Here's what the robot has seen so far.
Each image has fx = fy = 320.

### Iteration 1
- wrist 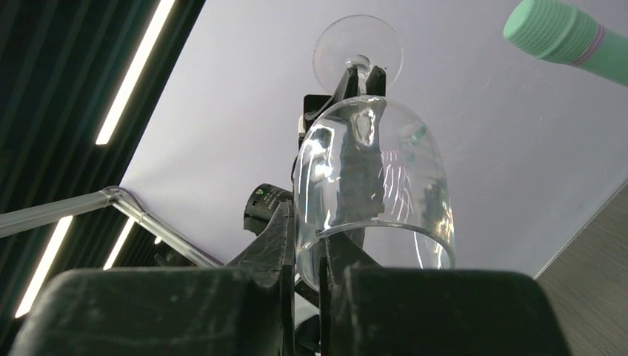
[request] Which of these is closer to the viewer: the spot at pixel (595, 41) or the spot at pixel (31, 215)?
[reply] the spot at pixel (595, 41)
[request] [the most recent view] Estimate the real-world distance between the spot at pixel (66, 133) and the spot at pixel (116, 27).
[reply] 0.712m
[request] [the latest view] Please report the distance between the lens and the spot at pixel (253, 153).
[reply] 0.770m

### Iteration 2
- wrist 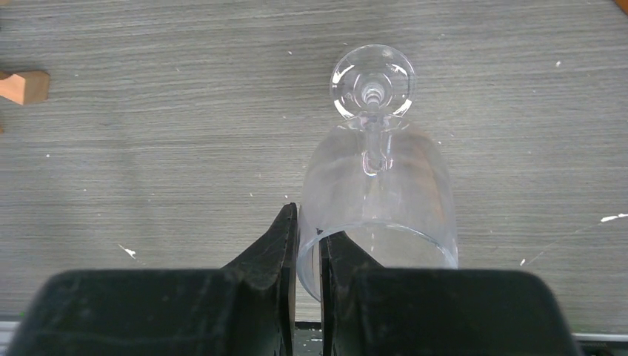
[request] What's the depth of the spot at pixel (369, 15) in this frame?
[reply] 0.241m
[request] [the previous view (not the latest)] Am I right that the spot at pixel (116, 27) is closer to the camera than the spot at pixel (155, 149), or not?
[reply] nope
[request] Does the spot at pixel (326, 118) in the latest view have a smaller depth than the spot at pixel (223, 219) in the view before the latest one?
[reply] yep

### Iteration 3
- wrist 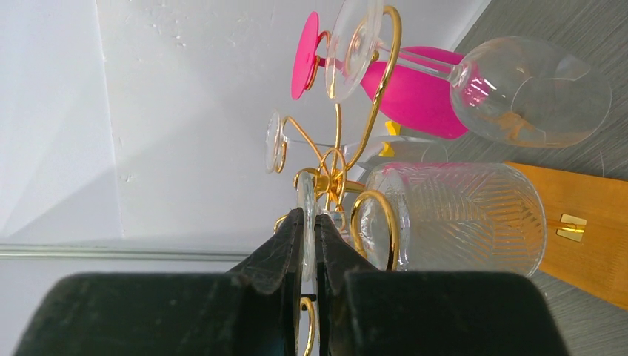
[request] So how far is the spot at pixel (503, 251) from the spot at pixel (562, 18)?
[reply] 0.419m
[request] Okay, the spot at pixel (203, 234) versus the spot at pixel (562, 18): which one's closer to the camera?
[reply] the spot at pixel (562, 18)
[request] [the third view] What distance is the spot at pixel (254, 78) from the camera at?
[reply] 0.599m

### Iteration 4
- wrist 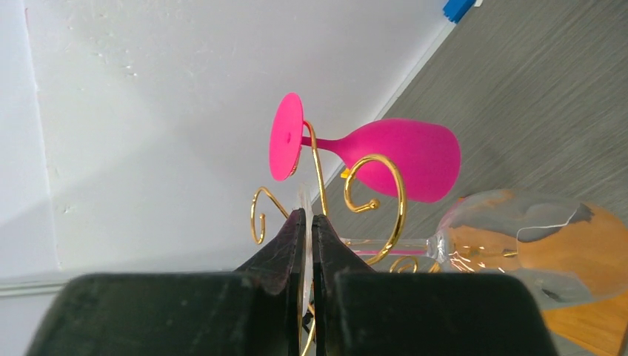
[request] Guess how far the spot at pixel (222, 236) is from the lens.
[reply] 0.940m
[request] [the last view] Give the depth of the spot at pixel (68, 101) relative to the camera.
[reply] 0.491m
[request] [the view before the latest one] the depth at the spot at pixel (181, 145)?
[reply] 0.702m
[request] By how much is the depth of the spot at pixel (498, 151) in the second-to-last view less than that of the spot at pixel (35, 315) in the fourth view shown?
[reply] 0.358m
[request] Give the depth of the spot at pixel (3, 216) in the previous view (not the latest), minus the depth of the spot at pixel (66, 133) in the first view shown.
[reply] -1.124m
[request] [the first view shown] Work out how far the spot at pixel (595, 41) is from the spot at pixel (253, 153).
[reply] 0.636m
